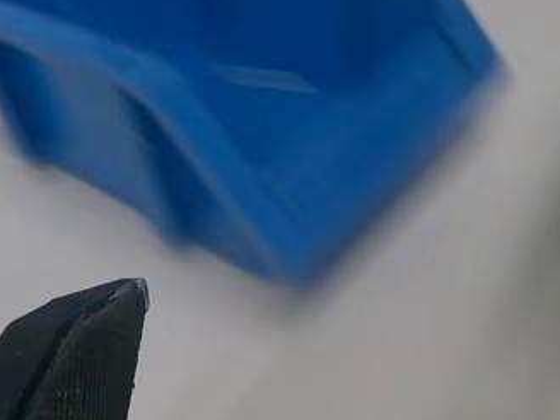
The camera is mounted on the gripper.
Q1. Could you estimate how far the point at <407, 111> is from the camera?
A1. Roughly 0.239 m.

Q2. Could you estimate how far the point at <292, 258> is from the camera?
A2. Roughly 0.201 m.

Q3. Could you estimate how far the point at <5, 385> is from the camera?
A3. Roughly 0.068 m.

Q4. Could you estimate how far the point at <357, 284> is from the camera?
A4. Roughly 0.241 m.

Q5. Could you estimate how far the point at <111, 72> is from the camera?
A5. Roughly 0.205 m.

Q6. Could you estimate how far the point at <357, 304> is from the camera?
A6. Roughly 0.234 m.

